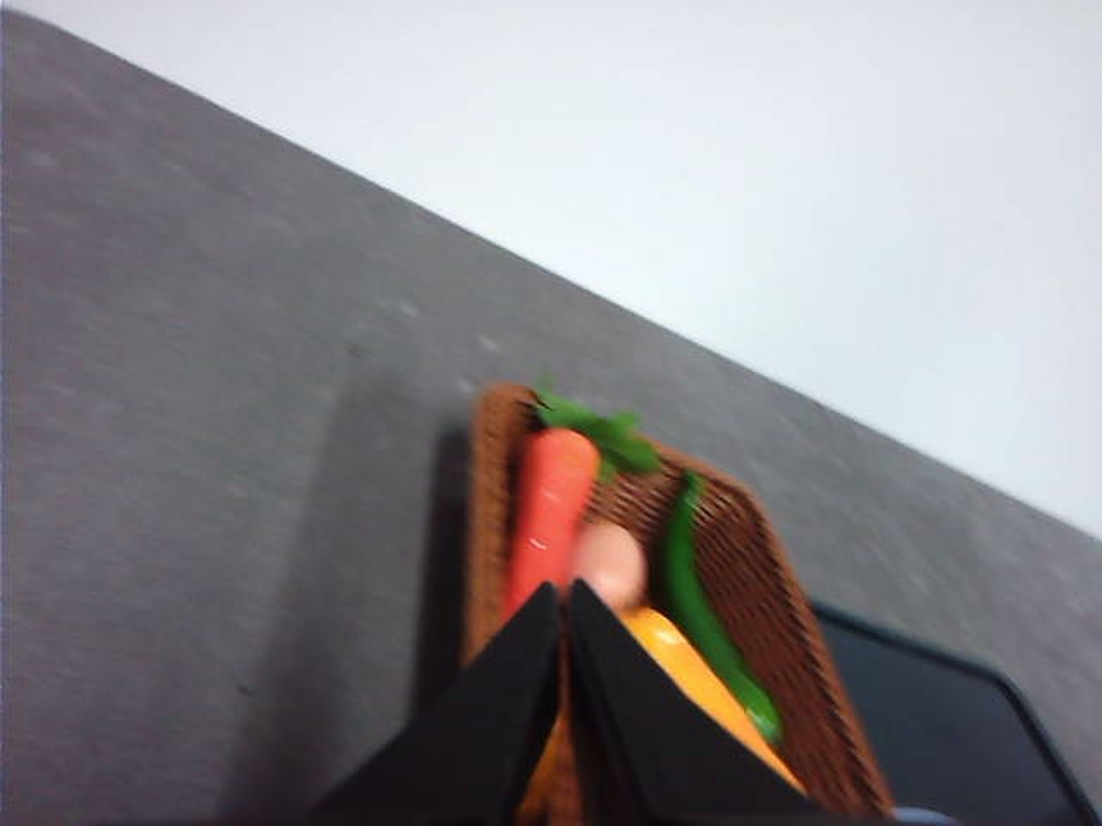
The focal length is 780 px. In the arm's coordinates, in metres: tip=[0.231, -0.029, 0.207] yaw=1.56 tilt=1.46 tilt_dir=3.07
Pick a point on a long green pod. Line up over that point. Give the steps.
Long green pod: pixel (710, 623)
Spot straight below the gripper: below the picture
Gap right in the picture ≈ 0.160 m
Gap up in the picture ≈ 0.210 m
Picture right, in the arm's axes = (cos(yaw), sin(yaw)) = (cos(1.56), sin(1.56)) = (0.011, 1.000)
Picture up, in the arm's axes = (-sin(yaw), cos(yaw)) = (-1.000, 0.011)
Move = gap right × picture right + gap up × picture up = 0.160 × (0.011, 1.000) + 0.210 × (-1.000, 0.011) = (-0.208, 0.162) m
Goal = tip + move = (0.231, -0.029) + (-0.208, 0.162) = (0.023, 0.133) m
Distance to move = √((-0.208)² + 0.162²) = 0.264 m
Lined up already (within 0.02 m)? 0.264 ≥ 0.02, so no
